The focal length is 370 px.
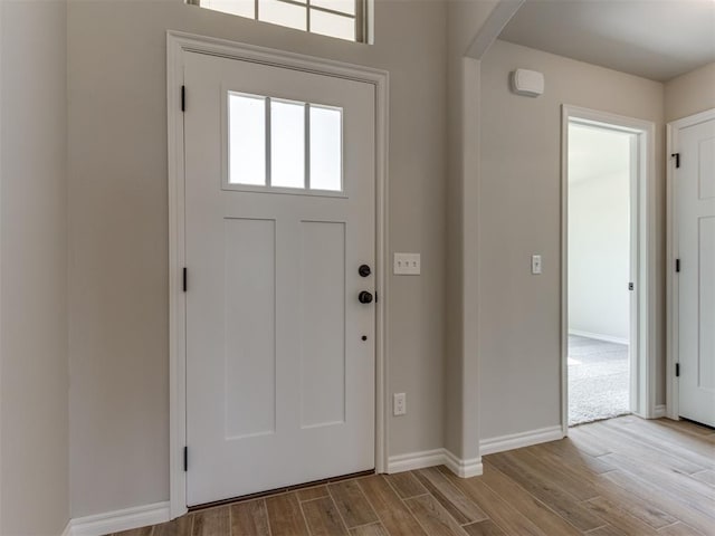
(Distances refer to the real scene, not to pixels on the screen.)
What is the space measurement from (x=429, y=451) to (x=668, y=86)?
3.11 metres

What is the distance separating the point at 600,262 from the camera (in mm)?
5711

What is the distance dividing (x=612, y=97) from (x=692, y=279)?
4.60 feet

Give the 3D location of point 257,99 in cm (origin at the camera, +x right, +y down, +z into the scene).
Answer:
(-47, -79, 175)

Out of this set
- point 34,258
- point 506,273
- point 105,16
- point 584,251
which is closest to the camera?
point 34,258

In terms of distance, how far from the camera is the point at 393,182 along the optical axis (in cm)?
197

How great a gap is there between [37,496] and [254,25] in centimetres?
202

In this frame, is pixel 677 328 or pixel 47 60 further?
pixel 677 328

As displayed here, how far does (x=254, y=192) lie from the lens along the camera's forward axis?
1.73m

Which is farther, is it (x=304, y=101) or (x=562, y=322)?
(x=562, y=322)

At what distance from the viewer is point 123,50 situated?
1.53 metres

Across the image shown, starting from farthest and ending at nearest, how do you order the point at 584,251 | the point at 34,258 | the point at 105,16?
the point at 584,251, the point at 105,16, the point at 34,258

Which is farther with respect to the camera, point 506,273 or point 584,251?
point 584,251

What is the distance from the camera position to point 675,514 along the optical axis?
5.37 ft

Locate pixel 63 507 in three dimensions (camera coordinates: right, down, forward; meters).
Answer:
(-1.13, 0.92, 1.43)

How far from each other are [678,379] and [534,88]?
2328mm

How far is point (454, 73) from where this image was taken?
6.59 ft

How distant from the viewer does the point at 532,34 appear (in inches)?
85.4

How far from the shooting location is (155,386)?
1.59 meters

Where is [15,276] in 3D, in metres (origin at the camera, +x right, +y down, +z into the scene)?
(-1.03, 0.03, 1.11)

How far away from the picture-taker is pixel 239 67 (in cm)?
170

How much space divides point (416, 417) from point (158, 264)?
59.4 inches

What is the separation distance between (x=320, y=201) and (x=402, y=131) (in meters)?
0.60
